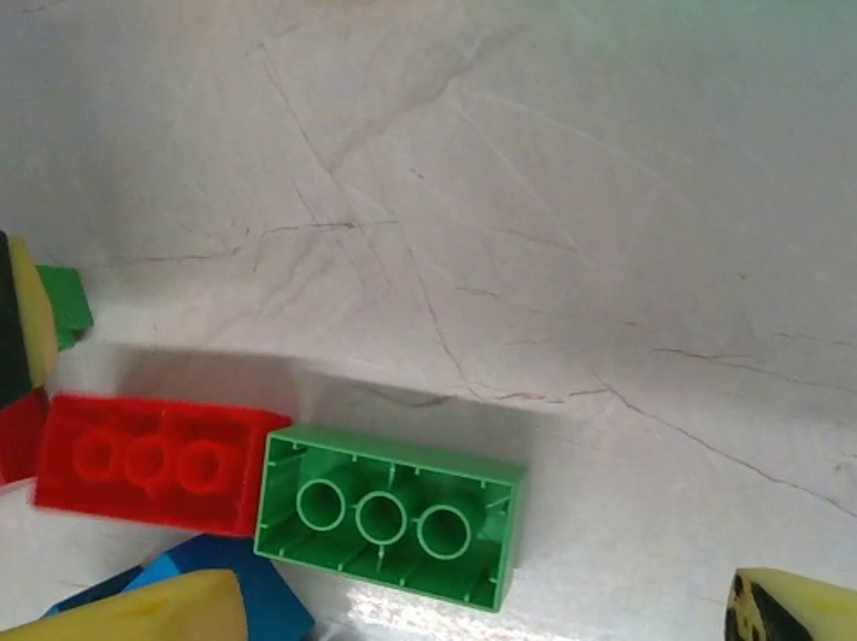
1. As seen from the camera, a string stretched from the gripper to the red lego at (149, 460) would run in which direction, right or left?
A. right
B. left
B.
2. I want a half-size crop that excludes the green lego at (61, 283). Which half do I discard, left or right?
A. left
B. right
A.
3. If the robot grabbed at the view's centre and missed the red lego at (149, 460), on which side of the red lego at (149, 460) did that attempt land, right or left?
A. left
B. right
B.
